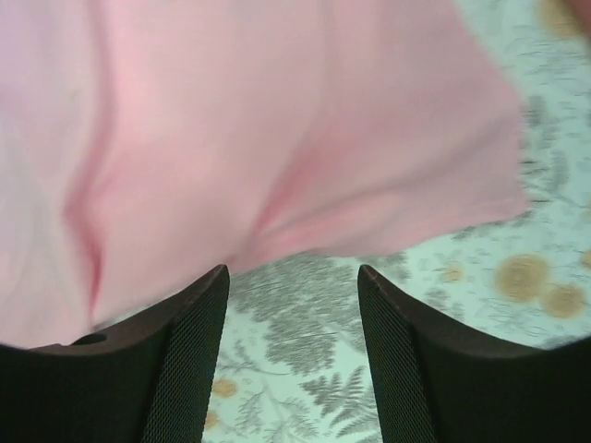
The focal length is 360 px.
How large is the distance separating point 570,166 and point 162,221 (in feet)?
0.935

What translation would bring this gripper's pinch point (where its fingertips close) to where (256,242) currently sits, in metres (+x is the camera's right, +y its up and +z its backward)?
(-0.027, 0.007, -0.111)

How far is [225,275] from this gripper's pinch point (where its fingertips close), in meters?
0.027

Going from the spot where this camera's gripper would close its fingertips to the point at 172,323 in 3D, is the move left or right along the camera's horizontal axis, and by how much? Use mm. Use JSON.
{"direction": "left", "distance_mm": 28}

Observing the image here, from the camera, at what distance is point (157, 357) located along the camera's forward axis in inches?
2.90

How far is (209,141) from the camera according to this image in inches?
9.60

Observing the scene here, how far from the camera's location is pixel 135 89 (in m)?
0.235

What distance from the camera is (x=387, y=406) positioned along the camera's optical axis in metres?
0.101

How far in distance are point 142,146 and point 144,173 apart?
0.019m

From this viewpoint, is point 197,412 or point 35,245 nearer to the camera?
point 197,412

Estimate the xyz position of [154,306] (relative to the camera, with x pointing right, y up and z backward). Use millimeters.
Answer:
(-38, -22, -97)

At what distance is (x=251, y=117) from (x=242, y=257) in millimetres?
98

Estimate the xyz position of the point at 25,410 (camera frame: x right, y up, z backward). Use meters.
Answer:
(-0.033, -0.022, -0.043)

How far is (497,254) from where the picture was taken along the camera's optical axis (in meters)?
0.263

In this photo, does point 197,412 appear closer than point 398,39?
Yes

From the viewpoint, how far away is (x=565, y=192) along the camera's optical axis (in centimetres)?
24.9

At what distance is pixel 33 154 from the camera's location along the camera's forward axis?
0.815ft

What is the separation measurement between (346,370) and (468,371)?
261mm

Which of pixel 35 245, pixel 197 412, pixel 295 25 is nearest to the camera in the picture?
pixel 197 412

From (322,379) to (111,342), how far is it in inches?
10.07

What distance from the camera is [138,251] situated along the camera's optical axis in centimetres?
26.8

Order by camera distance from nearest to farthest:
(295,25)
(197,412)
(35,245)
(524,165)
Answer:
1. (197,412)
2. (295,25)
3. (524,165)
4. (35,245)

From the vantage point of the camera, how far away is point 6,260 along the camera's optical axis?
272 mm

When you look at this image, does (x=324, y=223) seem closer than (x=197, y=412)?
No

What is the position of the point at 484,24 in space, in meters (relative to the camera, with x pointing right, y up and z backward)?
(0.116, 0.124, -0.220)

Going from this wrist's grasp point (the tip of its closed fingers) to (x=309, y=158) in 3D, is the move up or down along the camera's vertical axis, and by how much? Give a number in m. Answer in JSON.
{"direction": "up", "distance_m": 0.065}

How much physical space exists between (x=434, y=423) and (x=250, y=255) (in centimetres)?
20.5
